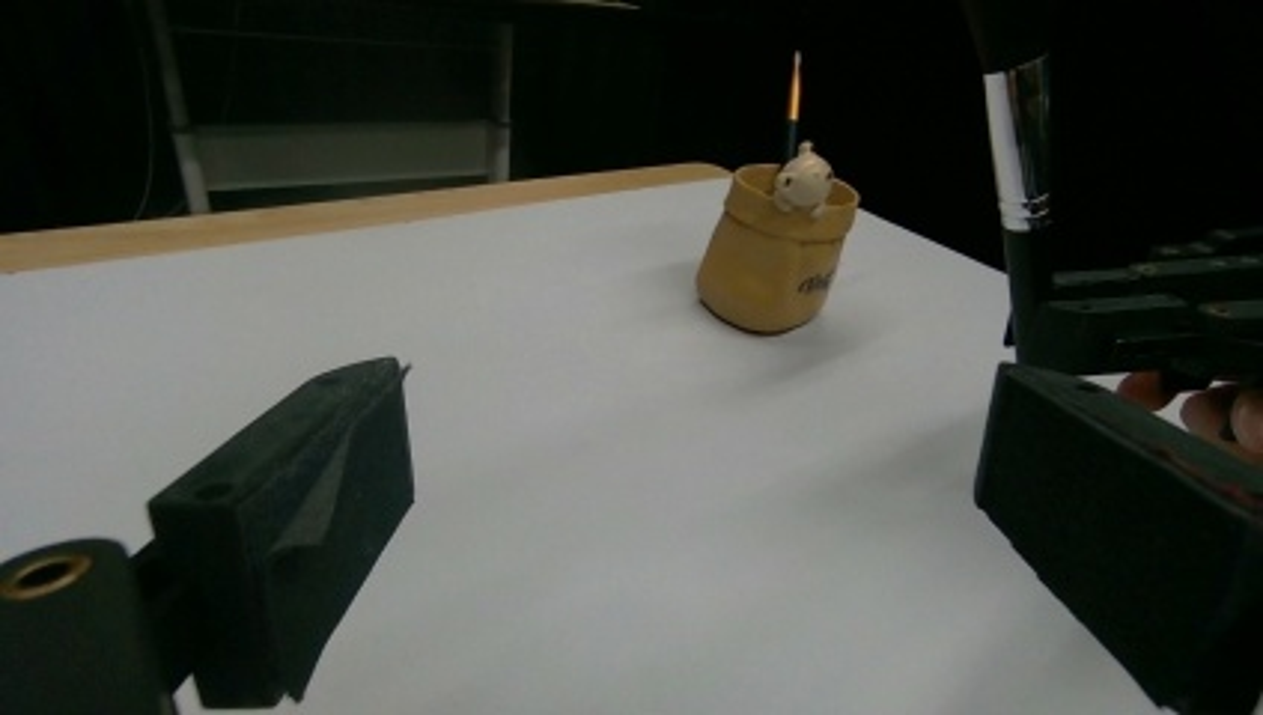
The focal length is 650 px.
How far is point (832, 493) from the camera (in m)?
0.274
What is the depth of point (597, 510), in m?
0.246
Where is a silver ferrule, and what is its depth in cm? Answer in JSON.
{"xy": [1014, 84], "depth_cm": 16.6}
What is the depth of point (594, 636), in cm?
20.3
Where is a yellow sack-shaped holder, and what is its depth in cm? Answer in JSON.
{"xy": [772, 251], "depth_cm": 34.9}
